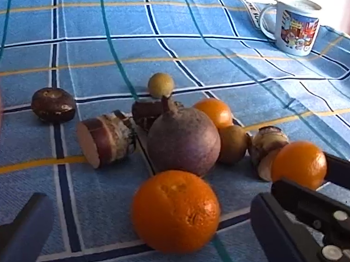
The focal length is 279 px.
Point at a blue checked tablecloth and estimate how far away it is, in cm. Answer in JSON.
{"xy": [114, 47], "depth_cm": 37.6}
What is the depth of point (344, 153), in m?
0.219
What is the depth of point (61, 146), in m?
0.204
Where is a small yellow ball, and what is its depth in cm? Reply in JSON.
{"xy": [160, 84], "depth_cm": 26.8}
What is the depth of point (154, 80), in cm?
26.9
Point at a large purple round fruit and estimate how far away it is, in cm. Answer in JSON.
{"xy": [183, 144], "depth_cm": 16.5}
